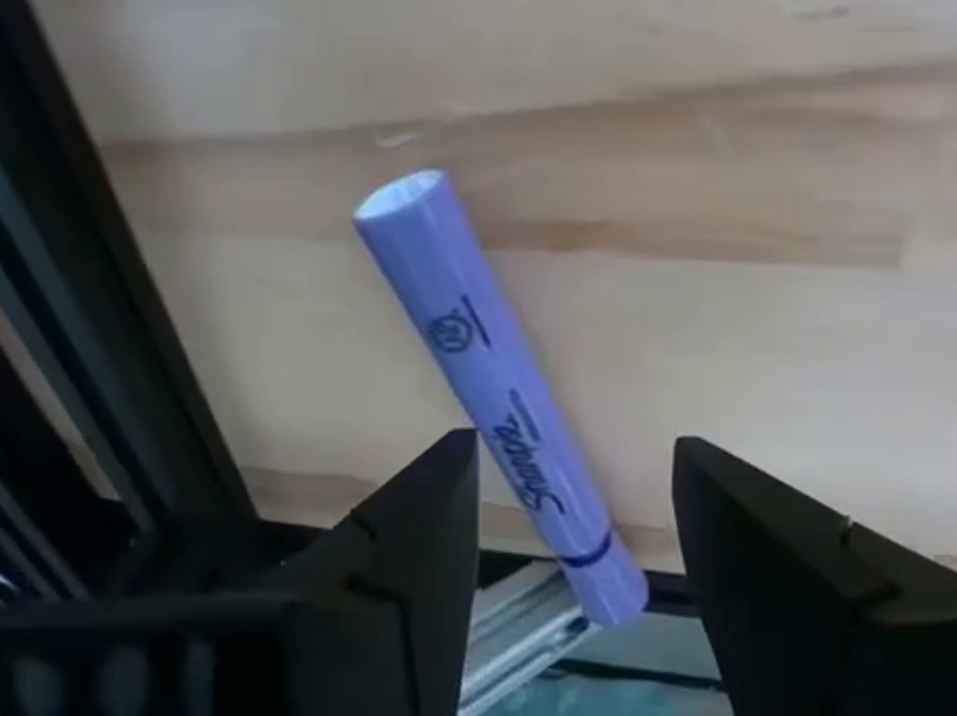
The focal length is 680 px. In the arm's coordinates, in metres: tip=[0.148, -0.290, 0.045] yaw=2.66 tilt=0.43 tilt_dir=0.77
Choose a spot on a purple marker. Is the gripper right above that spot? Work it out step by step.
Purple marker: at (499, 394)
Going straight down, the gripper lands at: (598, 319)
Gap right in the image ≈ -0.017 m
Gap up in the image ≈ -0.008 m
Image right, in the arm's axes = (cos(yaw), sin(yaw)) = (cos(2.66), sin(2.66)) = (-0.886, 0.463)
Image up, in the arm's axes = (-sin(yaw), cos(yaw)) = (-0.463, -0.886)
Move = gap right * image right + gap up * image up = -0.017 * (-0.886, 0.463) + (-0.008) * (-0.463, -0.886) = (0.019, -0.001) m
Target = tip + move = (0.148, -0.290) + (0.019, -0.001) = (0.167, -0.291) m
Length of the move = sqrt(0.019^2 + (-0.001)^2) = 0.019 m
Lined up (within 0.02 m)? 0.019 < 0.02, so yes
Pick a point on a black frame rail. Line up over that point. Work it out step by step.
Black frame rail: at (76, 361)
Going straight down, the gripper lands at: (598, 319)
Gap right in the image ≈ -0.112 m
Gap up in the image ≈ -0.015 m
Image right, in the arm's axes = (cos(yaw), sin(yaw)) = (cos(2.66), sin(2.66)) = (-0.886, 0.463)
Image up, in the arm's axes = (-sin(yaw), cos(yaw)) = (-0.463, -0.886)
Move = gap right * image right + gap up * image up = -0.112 * (-0.886, 0.463) + (-0.015) * (-0.463, -0.886) = (0.106, -0.039) m
Target = tip + move = (0.148, -0.290) + (0.106, -0.039) = (0.254, -0.329) m
Length of the move = sqrt(0.106^2 + (-0.039)^2) = 0.113 m
Already lined up (within 0.02 m)? 0.113 >= 0.02, so no
